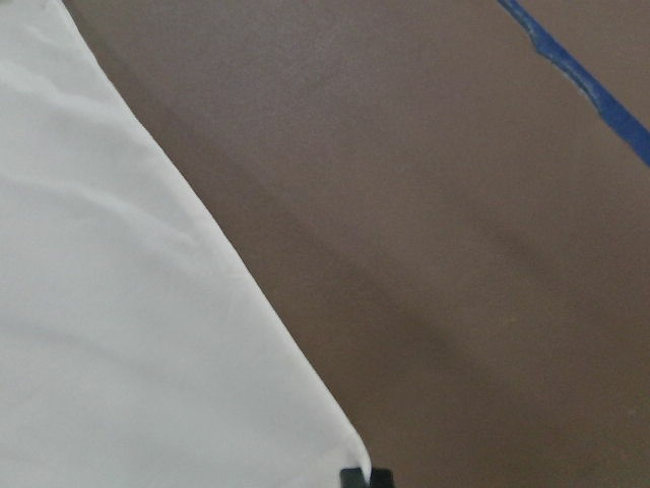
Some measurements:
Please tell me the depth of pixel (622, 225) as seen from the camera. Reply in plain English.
The camera's distance to pixel (622, 225) comes out to 19.2 centimetres.
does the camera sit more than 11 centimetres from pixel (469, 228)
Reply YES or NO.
YES.
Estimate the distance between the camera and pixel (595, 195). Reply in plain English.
Along the camera's viewing axis, pixel (595, 195) is 19.6 centimetres out.
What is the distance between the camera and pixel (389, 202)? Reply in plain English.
The camera's distance to pixel (389, 202) comes out to 21.1 centimetres.
